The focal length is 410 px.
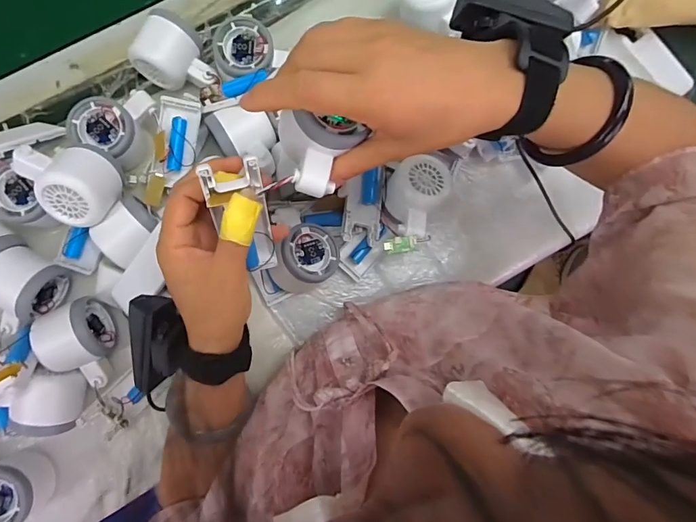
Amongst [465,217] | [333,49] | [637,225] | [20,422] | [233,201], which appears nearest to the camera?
[333,49]

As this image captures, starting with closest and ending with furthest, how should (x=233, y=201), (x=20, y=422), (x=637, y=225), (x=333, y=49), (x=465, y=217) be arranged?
(x=333, y=49)
(x=233, y=201)
(x=637, y=225)
(x=20, y=422)
(x=465, y=217)

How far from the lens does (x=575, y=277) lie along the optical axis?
1.109 feet

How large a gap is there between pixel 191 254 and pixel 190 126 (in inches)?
7.54

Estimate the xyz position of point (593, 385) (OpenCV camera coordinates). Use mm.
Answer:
(136, 70, 248)

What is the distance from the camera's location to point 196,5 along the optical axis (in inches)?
17.21

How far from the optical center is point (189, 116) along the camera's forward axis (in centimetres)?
39.6

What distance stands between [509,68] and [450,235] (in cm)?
23.5

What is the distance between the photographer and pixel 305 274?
37.9cm

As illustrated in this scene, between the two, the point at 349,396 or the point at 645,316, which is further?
the point at 349,396

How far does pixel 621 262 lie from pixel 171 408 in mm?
358

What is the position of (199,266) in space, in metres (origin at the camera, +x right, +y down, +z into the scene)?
(-0.100, 0.004, 0.266)

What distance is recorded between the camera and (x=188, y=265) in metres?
0.27

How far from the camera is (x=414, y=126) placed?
242 mm

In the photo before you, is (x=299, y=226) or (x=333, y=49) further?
(x=299, y=226)

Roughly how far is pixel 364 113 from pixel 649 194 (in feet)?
0.69

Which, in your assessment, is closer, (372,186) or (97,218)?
(97,218)

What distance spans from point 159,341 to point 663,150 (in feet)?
1.22

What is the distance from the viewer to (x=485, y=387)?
28.0 centimetres

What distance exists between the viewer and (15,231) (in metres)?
0.37

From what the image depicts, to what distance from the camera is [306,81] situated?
21.8cm

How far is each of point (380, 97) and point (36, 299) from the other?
0.35 meters

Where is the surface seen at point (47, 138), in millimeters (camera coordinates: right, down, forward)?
(-290, -118, 368)
